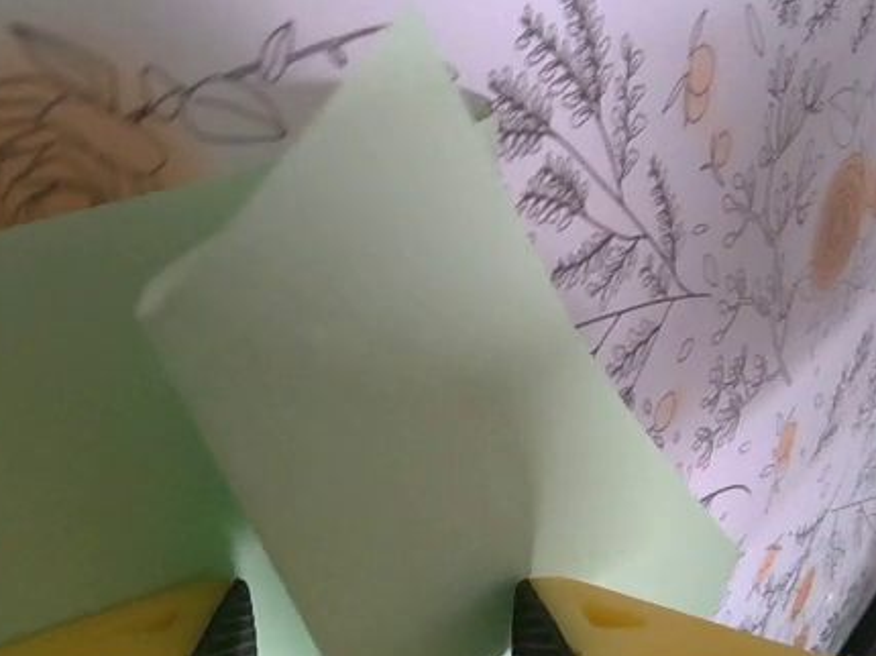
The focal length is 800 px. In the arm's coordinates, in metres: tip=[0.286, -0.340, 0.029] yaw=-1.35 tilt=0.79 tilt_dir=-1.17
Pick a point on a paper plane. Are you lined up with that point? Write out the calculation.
Paper plane: pixel (381, 424)
Spot straight below the gripper: (345, 589)
Offset right in the image ≈ 0.008 m
Offset up in the image ≈ 0.020 m
Image right, in the arm's axes = (cos(yaw), sin(yaw)) = (cos(-1.35), sin(-1.35)) = (0.219, -0.976)
Image up, in the arm's axes = (-sin(yaw), cos(yaw)) = (0.976, 0.219)
Move = offset right × image right + offset up × image up = 0.008 × (0.219, -0.976) + 0.020 × (0.976, 0.219) = (0.021, -0.003) m
Goal = tip + move = (0.286, -0.340) + (0.021, -0.003) = (0.307, -0.343) m
Length of the move = √(0.021² + (-0.003)²) = 0.021 m
Lined up (within 0.02 m)? 0.021 ≥ 0.02, so no
